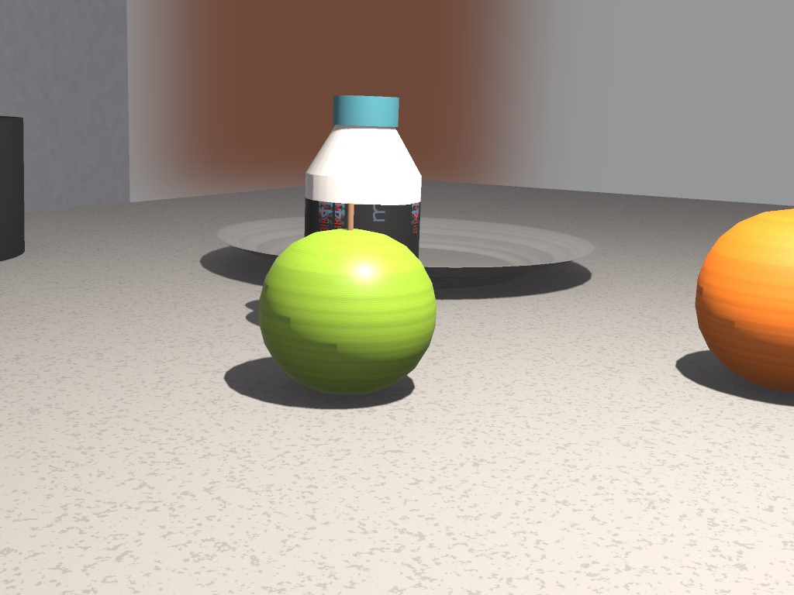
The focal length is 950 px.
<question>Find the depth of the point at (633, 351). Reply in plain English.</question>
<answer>I'd say 45.4 cm.</answer>
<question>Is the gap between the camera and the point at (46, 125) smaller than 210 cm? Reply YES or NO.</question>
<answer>NO</answer>
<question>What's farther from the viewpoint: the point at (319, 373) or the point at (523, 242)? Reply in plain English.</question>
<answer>My answer is the point at (523, 242).</answer>
